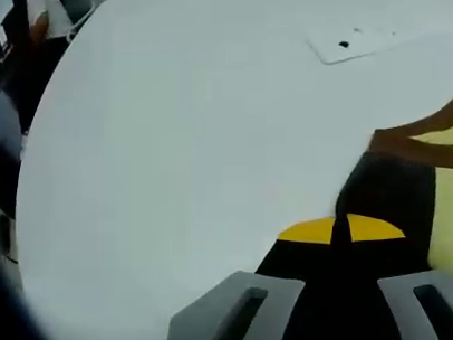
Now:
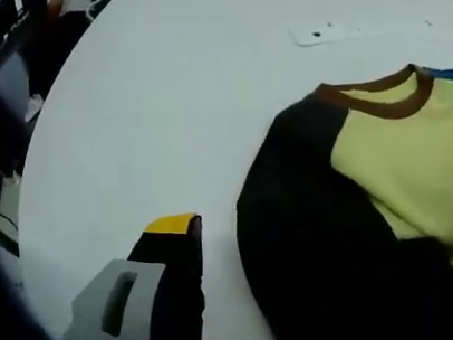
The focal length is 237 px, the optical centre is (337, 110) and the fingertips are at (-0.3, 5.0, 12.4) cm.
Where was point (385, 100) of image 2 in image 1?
out of view
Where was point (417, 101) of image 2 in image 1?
out of view
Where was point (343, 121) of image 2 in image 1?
[433, 189]
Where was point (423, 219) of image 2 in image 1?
out of view
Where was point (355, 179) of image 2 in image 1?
out of view
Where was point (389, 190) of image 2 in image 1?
out of view
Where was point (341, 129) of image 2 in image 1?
[435, 203]
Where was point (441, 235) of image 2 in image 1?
out of view
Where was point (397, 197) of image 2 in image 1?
out of view
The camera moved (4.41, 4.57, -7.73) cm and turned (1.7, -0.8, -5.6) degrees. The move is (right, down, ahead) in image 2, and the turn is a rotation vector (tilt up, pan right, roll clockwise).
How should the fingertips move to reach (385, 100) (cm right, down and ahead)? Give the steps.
In image 1: out of view, so can't triangulate
Estimated depth ≈ 23.3 cm
Right of the camera = (x - centre x) * depth / focal length = (385 - 337) * 23.3 / 237 = 4.7 cm
Down from the camera = (y - centre y) * depth / focal length = (100 - 110) * 23.3 / 237 = -1.0 cm
From the fingertips = (right, down, depth) - fingertips = (4.7, -1.0, 23.3) - (-0.3, 5.0, 12.4) = (5.0, -6.0, 10.9) cm
Between the fingers? no
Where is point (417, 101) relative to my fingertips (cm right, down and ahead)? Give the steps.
In image 1: out of view, so can't triangulate
Estimated depth ≈ 23.3 cm
Right of the camera ≈ 8.2 cm
Down from the camera ≈ -0.9 cm
From the fingertips = (right, down, depth) - fingertips = (8.2, -0.9, 23.3) - (-0.3, 5.0, 12.4) = (8.5, -5.9, 10.9) cm
Between the fingers? no
